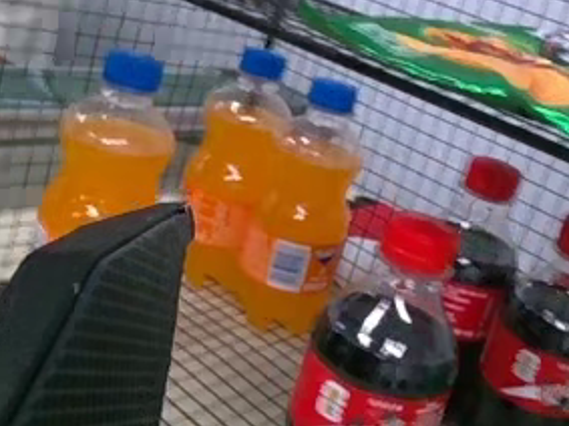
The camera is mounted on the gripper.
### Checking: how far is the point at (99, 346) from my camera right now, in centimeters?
Approximately 7.5 cm.

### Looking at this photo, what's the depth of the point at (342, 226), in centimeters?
48.3 cm from the camera.

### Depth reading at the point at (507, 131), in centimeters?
Roughly 25.1 cm from the viewpoint.

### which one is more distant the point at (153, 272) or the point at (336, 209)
Probably the point at (336, 209).

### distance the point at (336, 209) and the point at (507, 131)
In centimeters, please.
Close to 23.0 cm.

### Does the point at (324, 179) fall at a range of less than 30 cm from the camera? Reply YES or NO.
NO

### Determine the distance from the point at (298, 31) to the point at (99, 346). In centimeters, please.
About 26.4 cm apart.

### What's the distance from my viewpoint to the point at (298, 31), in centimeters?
The point at (298, 31) sits about 32.4 cm away.

